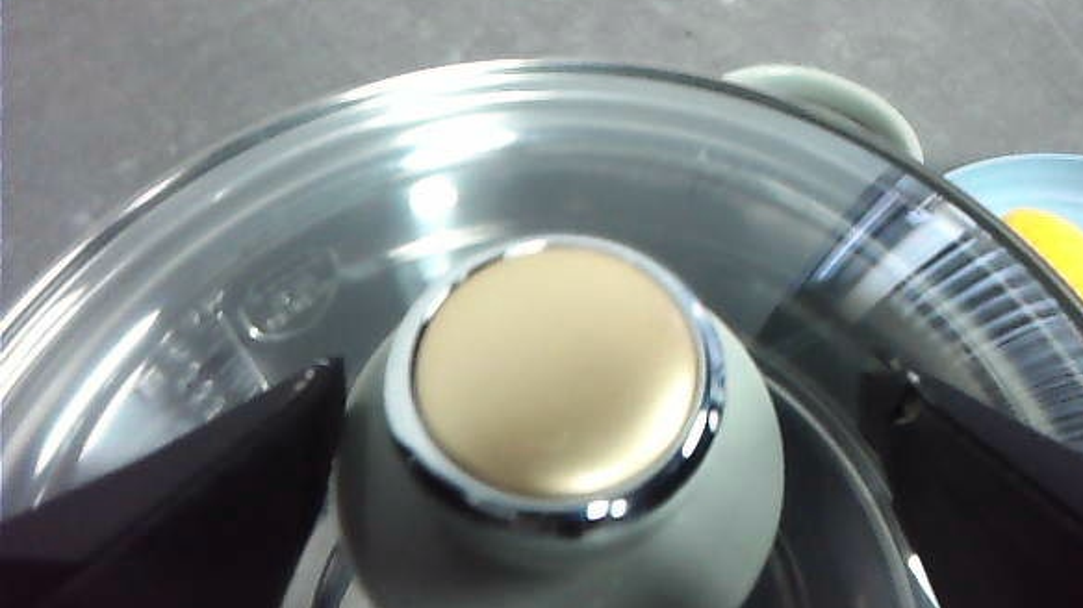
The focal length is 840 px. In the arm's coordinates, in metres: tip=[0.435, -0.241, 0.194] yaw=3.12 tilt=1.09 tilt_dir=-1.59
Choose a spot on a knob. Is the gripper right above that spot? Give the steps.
Knob: at (559, 434)
Spot straight below the gripper: (607, 380)
Error right in the picture: about -0.007 m
Error up in the picture: about -0.018 m
Picture right, in the arm's axes = (cos(yaw), sin(yaw)) = (cos(3.12), sin(3.12)) = (-1.000, 0.022)
Picture up, in the arm's axes = (-sin(yaw), cos(yaw)) = (-0.022, -1.000)
Move = error right * picture right + error up * picture up = -0.007 * (-1.000, 0.022) + (-0.018) * (-0.022, -1.000) = (0.007, 0.018) m
Goal = tip + move = (0.435, -0.241) + (0.007, 0.018) = (0.442, -0.223) m
Length of the move = sqrt(0.007^2 + 0.018^2) = 0.019 m
Lined up (within 0.02 m)? 0.019 < 0.02, so yes
